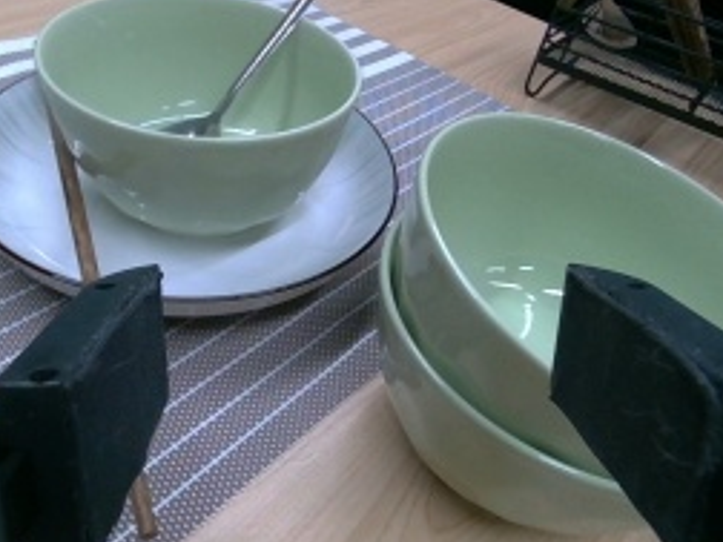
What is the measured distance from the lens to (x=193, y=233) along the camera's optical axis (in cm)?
24.0

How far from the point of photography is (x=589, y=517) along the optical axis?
161mm

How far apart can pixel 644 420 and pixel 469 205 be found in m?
0.135

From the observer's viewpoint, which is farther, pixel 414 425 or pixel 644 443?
pixel 414 425

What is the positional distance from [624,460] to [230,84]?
0.230 meters

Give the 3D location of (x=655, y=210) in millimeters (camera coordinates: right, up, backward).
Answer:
(99, 21, -222)

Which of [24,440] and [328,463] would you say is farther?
[328,463]

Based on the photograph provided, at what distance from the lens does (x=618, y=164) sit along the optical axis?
22.1 centimetres

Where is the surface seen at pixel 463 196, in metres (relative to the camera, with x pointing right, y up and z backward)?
(0.033, 0.024, -0.208)

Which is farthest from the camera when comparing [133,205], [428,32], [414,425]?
[428,32]

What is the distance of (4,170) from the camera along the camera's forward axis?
0.248 meters

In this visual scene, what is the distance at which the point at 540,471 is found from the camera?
149mm

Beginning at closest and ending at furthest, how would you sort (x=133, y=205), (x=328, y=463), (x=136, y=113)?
1. (x=328, y=463)
2. (x=133, y=205)
3. (x=136, y=113)

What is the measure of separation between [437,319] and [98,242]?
0.154 metres

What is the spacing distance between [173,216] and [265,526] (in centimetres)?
11.3

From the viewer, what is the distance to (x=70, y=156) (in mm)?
228

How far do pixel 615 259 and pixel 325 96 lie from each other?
0.438ft

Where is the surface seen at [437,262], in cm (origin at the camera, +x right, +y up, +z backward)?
(1.7, 0.2, -14.7)

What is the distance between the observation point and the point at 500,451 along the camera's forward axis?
15.2 centimetres

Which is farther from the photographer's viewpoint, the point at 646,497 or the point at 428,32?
the point at 428,32

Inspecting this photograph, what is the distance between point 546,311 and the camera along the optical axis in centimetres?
23.3

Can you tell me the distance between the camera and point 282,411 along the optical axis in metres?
0.214

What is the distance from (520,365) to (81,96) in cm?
20.3
